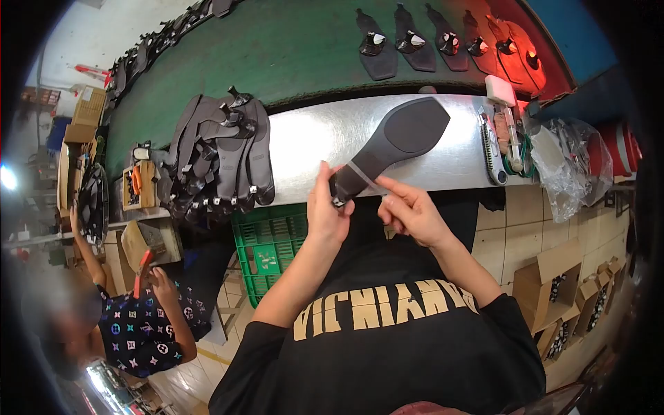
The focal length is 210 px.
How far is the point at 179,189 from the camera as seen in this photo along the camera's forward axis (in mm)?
453

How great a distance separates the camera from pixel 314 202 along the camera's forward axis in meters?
0.31

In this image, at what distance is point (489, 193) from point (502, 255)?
834 millimetres

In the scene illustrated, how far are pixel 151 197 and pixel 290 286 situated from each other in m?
0.57

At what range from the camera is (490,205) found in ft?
2.02

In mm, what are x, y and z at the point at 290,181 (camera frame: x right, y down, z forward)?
(-73, -53, 417)

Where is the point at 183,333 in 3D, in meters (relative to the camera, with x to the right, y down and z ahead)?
(-0.468, 0.409, 0.481)

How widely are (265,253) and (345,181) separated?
48.8 cm

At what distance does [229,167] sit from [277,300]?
288 millimetres

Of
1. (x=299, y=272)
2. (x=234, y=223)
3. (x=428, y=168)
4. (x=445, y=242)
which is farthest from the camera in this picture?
(x=234, y=223)

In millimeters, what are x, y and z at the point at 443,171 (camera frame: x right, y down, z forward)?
(217, -68, 353)

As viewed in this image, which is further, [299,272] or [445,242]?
[299,272]

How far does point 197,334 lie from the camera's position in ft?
2.25

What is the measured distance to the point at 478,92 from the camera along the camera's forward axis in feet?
1.11

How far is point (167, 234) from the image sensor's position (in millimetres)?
682

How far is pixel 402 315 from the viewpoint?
20.9 centimetres

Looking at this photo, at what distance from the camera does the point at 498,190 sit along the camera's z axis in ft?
1.95

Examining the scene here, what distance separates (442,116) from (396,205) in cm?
17.5

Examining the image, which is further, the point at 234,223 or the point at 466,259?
the point at 234,223

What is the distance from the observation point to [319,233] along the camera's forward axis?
305 millimetres

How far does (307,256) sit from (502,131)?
44.6 centimetres

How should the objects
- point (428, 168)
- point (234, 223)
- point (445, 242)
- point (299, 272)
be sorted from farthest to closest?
point (234, 223), point (428, 168), point (299, 272), point (445, 242)
